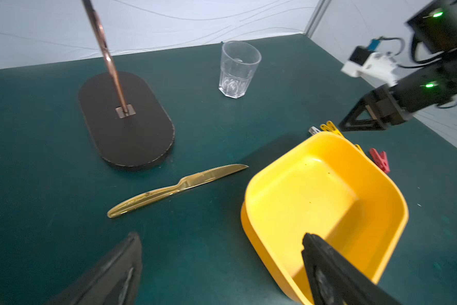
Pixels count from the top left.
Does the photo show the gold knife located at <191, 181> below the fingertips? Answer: nope
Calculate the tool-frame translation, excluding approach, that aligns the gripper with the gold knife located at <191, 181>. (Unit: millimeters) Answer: 52 left; 80 down
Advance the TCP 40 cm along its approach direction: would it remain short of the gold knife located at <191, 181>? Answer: nope
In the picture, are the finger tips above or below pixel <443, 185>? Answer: below
